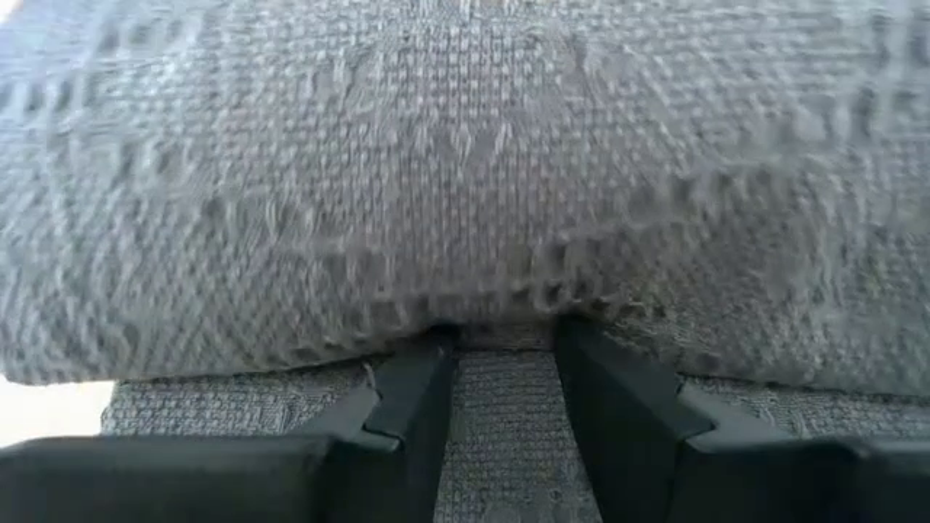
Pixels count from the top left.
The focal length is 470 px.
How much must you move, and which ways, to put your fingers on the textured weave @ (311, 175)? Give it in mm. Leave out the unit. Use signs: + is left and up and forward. (40, 41, -7)
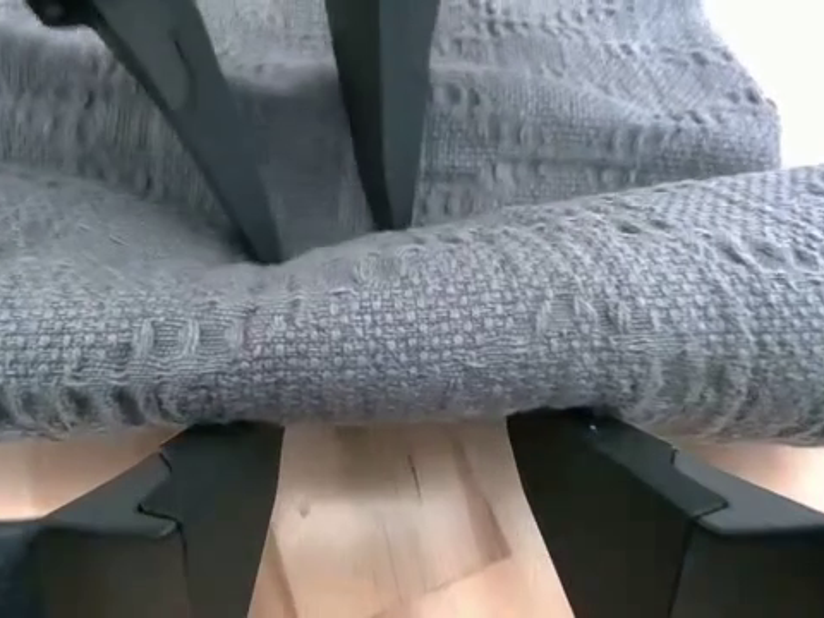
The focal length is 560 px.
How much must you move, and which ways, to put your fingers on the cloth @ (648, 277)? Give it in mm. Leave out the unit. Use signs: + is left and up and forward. (-35, 30, -13)
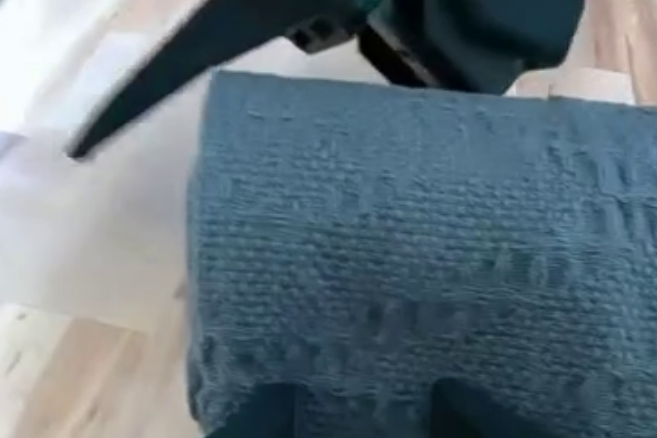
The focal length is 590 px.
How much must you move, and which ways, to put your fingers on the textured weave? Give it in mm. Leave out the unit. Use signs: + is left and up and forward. (-40, 29, 1)
